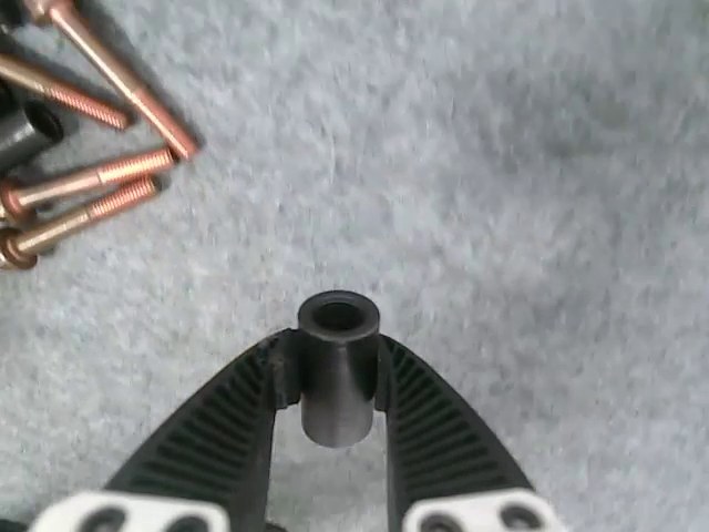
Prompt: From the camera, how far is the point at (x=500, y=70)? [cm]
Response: 19.6 cm

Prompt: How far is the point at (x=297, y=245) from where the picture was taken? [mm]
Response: 221 mm

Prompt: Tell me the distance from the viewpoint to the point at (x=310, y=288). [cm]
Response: 22.9 cm

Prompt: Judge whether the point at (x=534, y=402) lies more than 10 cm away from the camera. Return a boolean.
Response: true

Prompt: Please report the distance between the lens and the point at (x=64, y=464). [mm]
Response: 263 mm

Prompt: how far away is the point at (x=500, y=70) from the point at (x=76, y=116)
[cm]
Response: 16.8 cm

